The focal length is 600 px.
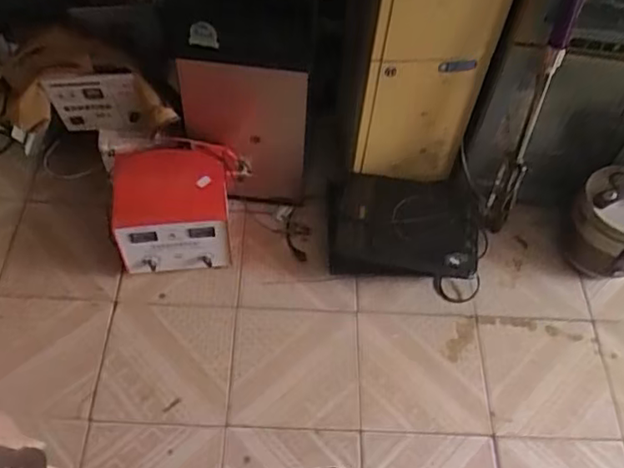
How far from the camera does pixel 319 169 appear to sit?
4.624 feet

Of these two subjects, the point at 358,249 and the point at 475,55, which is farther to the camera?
the point at 358,249

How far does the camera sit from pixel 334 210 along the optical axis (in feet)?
4.505

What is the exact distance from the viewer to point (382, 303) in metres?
1.380

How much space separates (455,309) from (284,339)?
0.399m

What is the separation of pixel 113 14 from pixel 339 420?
3.038 ft

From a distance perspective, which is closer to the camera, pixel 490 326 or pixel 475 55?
pixel 475 55

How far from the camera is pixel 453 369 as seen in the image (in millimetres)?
1336

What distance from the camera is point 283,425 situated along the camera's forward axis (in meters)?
1.248

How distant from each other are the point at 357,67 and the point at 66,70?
0.562 metres

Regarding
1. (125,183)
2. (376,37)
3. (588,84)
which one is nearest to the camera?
(376,37)

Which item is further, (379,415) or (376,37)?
(379,415)

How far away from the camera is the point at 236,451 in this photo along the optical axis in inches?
47.71

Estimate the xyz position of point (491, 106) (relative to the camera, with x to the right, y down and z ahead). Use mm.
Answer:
(397, -281, 1355)

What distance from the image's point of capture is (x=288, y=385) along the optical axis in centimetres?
128.3

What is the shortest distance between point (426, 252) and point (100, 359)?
74.6 centimetres

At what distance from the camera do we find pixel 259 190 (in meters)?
1.443

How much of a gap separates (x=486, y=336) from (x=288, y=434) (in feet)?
1.636

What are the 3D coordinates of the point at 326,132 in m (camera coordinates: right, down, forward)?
(0.031, -0.218, 1.313)

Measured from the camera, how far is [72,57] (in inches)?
45.48

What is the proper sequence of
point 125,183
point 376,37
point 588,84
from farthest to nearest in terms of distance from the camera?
point 125,183 > point 588,84 > point 376,37

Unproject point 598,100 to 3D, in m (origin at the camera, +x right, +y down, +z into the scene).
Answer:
(0.594, -0.276, 1.275)

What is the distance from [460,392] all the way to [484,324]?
6.63 inches
